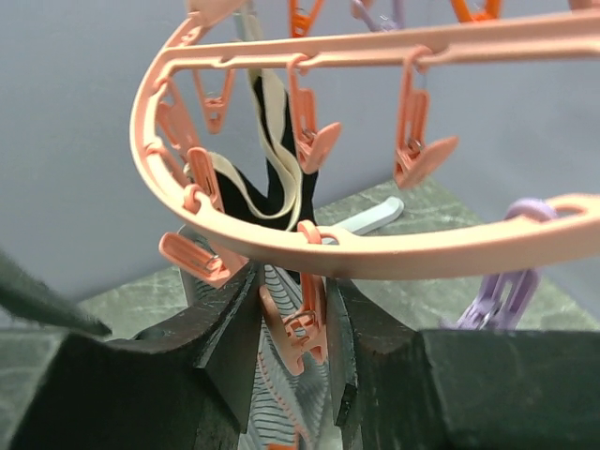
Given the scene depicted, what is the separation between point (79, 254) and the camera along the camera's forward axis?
57.1 centimetres

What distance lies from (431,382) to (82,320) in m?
0.18

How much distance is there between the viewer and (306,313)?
0.474 feet

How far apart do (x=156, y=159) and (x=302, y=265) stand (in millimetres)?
94

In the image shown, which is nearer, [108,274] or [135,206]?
[135,206]

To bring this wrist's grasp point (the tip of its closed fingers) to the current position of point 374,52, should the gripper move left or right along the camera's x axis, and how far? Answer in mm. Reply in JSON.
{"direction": "right", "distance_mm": 32}

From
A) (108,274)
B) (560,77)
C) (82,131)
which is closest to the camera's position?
(560,77)

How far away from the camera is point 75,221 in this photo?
53.6cm

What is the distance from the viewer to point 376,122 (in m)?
0.64

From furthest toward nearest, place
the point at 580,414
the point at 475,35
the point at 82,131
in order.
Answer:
the point at 82,131
the point at 475,35
the point at 580,414

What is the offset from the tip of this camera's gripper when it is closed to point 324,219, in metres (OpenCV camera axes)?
(0.036, -0.024, 0.497)

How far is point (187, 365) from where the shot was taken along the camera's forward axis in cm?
5.4

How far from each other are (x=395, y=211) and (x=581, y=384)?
1.941 feet

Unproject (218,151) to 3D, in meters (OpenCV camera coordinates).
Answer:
(-0.133, -0.108, 0.556)

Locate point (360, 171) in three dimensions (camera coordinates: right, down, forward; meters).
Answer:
(0.099, -0.096, 0.685)

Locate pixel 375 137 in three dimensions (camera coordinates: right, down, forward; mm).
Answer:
(121, -152, 653)

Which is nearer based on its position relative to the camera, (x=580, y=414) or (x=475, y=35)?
(x=580, y=414)

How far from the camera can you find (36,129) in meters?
0.44

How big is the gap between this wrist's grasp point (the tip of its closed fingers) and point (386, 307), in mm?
393

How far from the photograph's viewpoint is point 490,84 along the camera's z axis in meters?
0.51

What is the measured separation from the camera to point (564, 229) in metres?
0.09

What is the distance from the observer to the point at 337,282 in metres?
0.12

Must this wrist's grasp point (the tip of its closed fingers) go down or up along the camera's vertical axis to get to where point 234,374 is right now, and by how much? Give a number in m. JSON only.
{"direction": "down", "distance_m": 0.017}

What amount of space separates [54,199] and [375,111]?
503 millimetres

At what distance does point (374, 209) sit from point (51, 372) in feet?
1.99

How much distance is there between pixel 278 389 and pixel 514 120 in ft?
1.46
